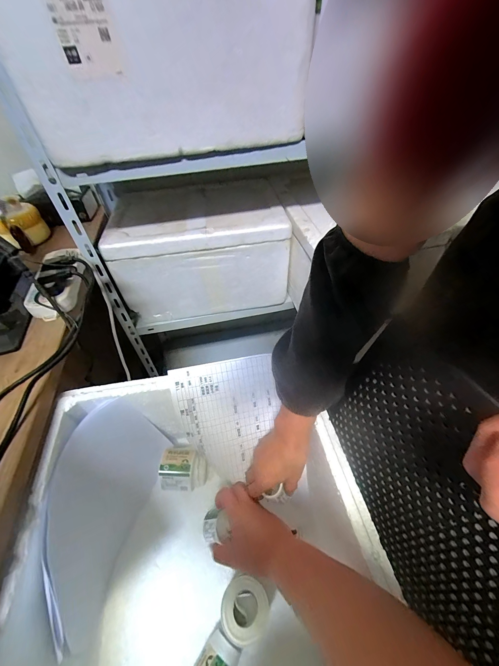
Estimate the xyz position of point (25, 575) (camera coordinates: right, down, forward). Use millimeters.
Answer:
(-234, 253, 279)

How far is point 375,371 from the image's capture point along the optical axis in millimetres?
322

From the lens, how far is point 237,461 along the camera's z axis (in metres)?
0.46

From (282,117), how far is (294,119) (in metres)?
0.02

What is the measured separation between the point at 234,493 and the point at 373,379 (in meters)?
0.28

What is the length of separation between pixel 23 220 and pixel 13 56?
0.36 meters

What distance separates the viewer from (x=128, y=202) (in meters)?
0.75

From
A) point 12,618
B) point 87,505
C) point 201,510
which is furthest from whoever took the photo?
point 201,510

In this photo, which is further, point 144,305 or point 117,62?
point 144,305

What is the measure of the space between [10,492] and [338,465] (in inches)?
15.29

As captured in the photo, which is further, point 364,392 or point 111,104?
point 111,104

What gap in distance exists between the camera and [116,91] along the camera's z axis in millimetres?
381

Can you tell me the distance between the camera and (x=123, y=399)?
0.42m

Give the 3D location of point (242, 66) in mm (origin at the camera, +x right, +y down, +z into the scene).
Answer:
(-11, -435, 438)

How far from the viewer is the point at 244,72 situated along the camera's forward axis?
0.44 metres

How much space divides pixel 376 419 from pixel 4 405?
18.99 inches

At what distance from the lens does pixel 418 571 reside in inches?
12.32

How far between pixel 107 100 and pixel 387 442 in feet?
1.98

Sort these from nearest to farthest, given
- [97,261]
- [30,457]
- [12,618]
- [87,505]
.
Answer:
[12,618] < [30,457] < [87,505] < [97,261]

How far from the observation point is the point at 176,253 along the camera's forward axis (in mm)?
610

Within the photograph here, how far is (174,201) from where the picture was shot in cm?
75.4

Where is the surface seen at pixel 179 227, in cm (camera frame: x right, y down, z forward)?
(-16.3, -24.7, 62.6)

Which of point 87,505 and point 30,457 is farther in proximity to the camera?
point 87,505
